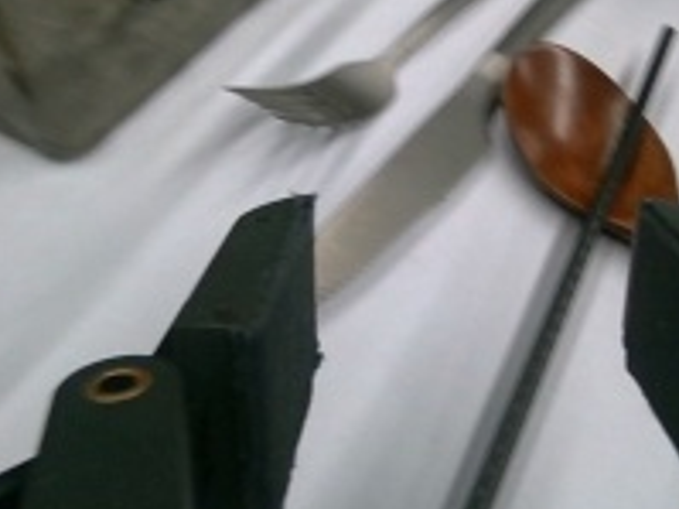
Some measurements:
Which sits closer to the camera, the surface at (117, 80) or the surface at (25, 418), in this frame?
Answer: the surface at (25, 418)
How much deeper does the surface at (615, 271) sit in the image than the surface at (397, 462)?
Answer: 2.9 cm
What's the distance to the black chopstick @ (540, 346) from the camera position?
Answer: 17.7 cm
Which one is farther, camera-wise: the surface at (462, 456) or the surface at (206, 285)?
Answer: the surface at (462, 456)
